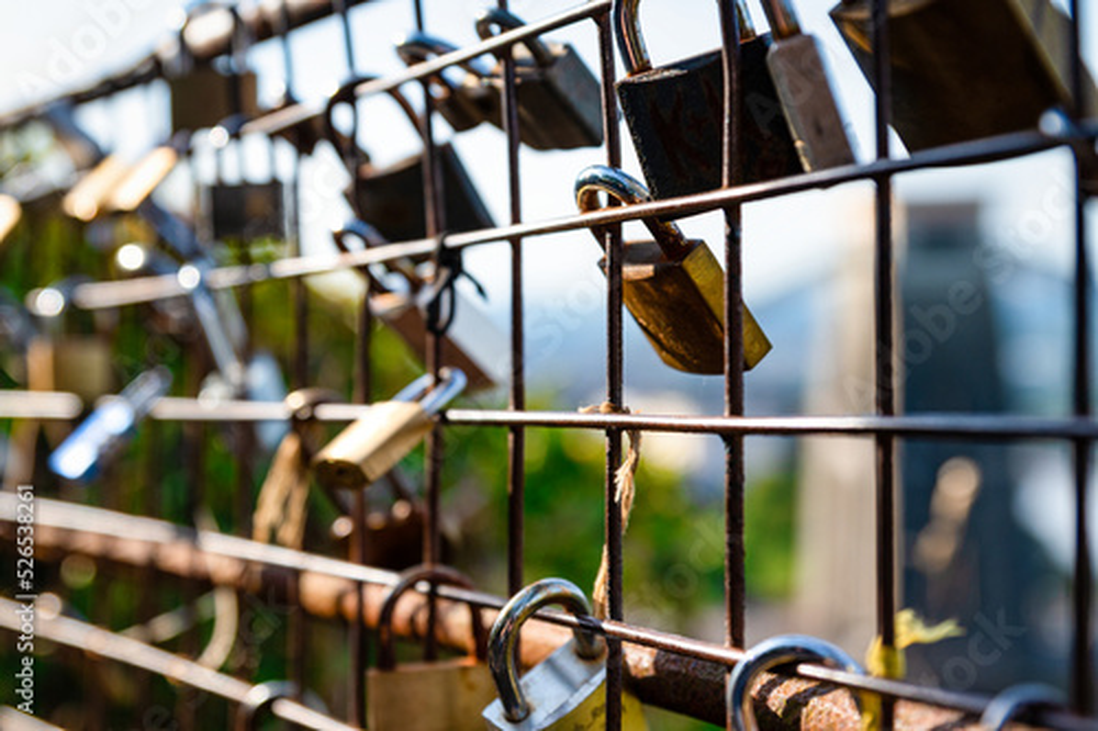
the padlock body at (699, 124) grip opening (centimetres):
4.2
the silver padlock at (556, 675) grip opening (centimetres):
3.9
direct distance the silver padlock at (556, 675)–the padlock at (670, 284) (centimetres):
11.8
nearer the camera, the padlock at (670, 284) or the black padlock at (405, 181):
padlock
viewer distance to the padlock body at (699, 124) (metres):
0.408
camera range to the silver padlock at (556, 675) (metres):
0.437
